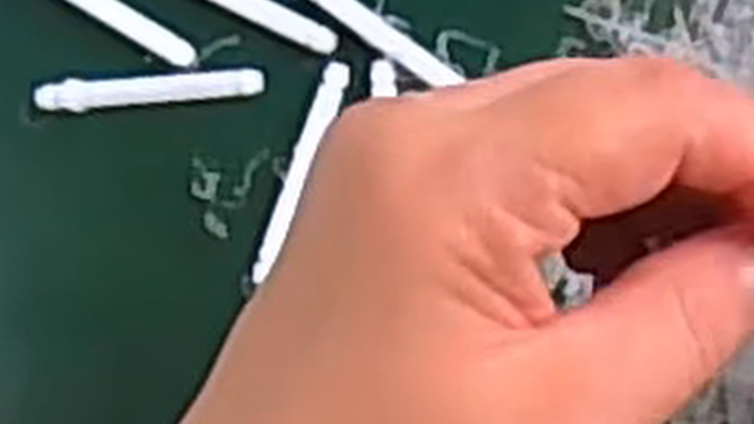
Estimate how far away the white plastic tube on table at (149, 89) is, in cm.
41.5
